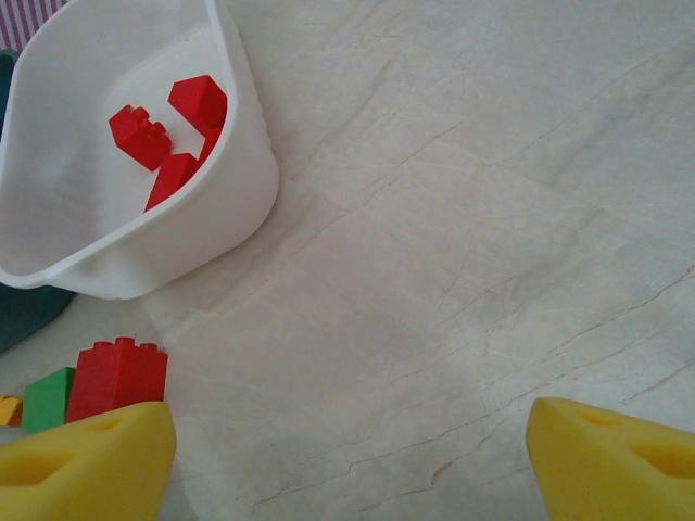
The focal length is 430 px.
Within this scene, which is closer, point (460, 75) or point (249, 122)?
point (249, 122)

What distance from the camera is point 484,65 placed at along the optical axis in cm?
22.6

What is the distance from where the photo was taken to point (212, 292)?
0.243 metres

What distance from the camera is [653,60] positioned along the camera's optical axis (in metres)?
0.190

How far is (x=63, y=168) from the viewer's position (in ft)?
0.973

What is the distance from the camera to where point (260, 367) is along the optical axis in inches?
8.36

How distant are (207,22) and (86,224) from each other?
0.602 ft

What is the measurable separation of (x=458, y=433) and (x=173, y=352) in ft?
0.523

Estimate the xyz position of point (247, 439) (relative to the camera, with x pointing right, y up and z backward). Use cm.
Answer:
(-4.5, -8.4, -20.1)

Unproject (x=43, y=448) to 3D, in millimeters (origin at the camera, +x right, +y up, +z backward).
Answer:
(-50, -31, -70)

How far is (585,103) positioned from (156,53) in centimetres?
32.5

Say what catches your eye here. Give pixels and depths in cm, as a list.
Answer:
- white container (234, 183): 20.4 cm

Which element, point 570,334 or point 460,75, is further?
point 460,75

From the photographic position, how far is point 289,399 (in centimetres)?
20.0

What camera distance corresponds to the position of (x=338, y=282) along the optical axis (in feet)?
0.697

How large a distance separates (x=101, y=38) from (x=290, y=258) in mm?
262

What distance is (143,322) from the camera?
0.257 m

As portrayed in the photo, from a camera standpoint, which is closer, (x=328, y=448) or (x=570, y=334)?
(x=570, y=334)
